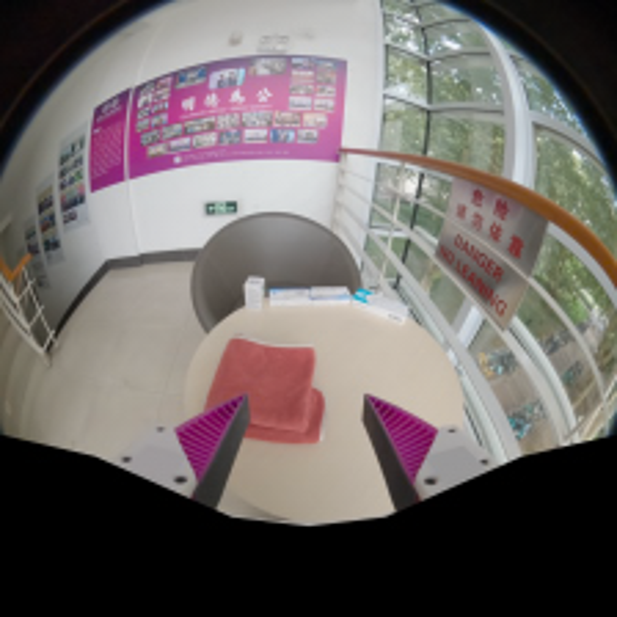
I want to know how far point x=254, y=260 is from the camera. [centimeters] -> 117.1 cm
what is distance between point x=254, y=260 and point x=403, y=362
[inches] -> 35.4 in
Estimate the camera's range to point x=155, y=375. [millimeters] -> 1234 mm
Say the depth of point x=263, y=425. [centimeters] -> 33.7 cm
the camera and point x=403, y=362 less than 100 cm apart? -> Yep
